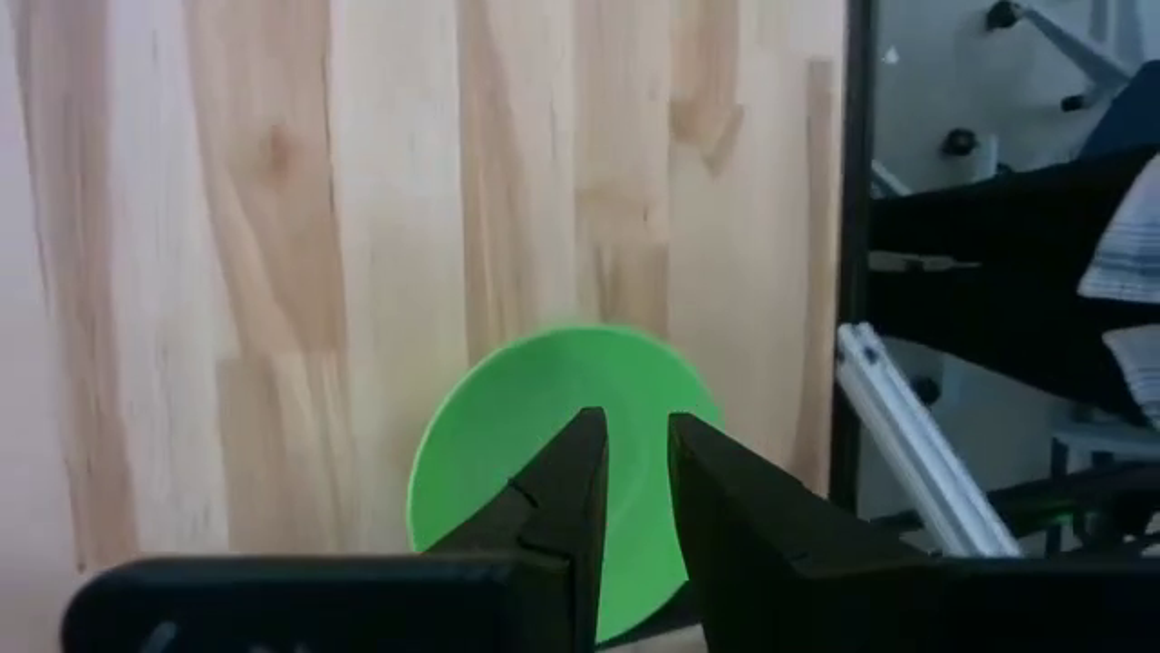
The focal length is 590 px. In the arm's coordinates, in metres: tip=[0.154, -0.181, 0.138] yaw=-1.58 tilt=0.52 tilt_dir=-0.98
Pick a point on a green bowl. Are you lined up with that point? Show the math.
Green bowl: at (573, 369)
Spot straight below the gripper: (465, 361)
Error right in the image ~ 0.039 m
Error up in the image ~ -0.004 m
Image right, in the arm's axes = (cos(yaw), sin(yaw)) = (cos(-1.58), sin(-1.58)) = (-0.009, -1.000)
Image up, in the arm's axes = (-sin(yaw), cos(yaw)) = (1.000, -0.009)
Move = error right * image right + error up * image up = 0.039 * (-0.009, -1.000) + (-0.004) * (1.000, -0.009) = (-0.004, -0.039) m
Goal = tip + move = (0.154, -0.181) + (-0.004, -0.039) = (0.150, -0.220) m
Length of the move = sqrt((-0.004)**2 + (-0.039)**2) = 0.039 m
Lined up (within 0.02 m)? 0.039 >= 0.02, so no
